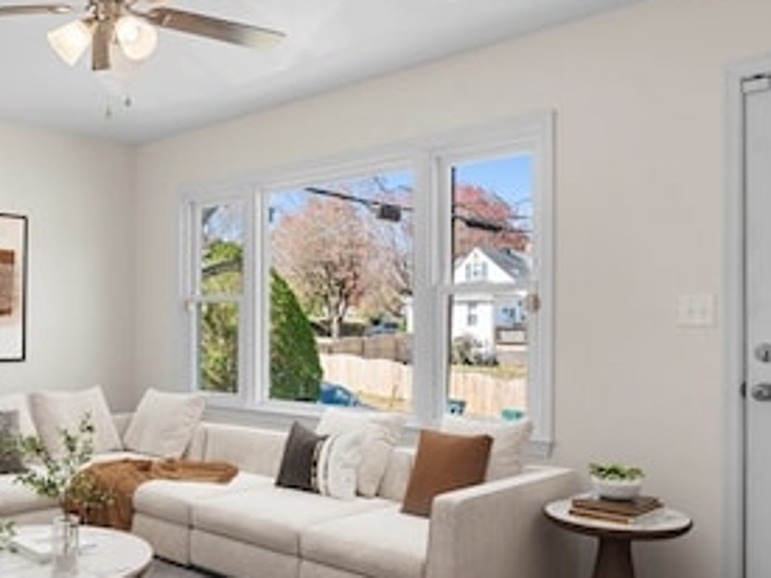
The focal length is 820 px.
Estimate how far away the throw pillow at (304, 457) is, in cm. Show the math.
Edges: (308, 426), (296, 491)
Actual size ≈ 34.5 cm
Size in pixels = √((308 − 296)² + (491 − 426)²) = 66 px
Depth = focal length × actual size / size in pixels = 820 × 34.5 / 66 = 428.6 cm
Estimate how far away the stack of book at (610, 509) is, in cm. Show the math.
Edges: (569, 509), (660, 508)
Actual size ≈ 35.9 cm
Size in pixels = √((660 − 569)² + (509 − 508)²) = 91 px
Depth = focal length × actual size / size in pixels = 820 × 35.9 / 91 = 323.5 cm
